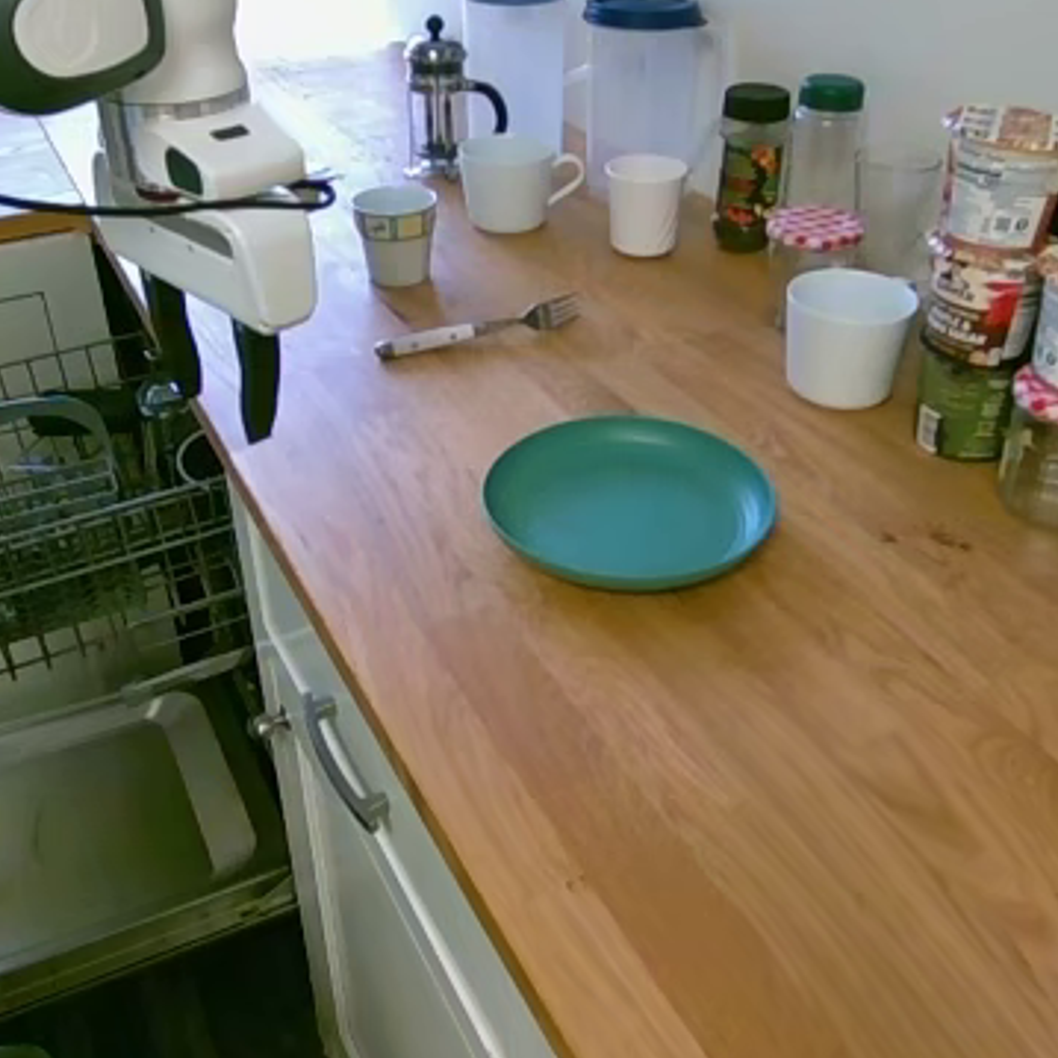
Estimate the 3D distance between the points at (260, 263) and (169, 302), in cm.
15.3
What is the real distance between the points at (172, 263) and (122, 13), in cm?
17.5
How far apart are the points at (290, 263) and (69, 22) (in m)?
0.164
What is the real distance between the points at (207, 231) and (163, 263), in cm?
6.7
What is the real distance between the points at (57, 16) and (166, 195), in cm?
13.7
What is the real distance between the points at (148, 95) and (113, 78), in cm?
4.9
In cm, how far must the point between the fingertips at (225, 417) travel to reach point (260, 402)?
6.2
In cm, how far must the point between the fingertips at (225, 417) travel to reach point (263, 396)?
6.5
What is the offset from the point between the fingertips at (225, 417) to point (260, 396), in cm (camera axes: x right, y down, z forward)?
3.7, -1.1, -5.3
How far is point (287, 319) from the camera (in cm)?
66.4
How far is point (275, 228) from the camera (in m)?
0.642
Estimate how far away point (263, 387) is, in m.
0.727
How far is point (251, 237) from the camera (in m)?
0.634
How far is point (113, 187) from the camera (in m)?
0.737
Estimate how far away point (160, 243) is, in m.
0.714
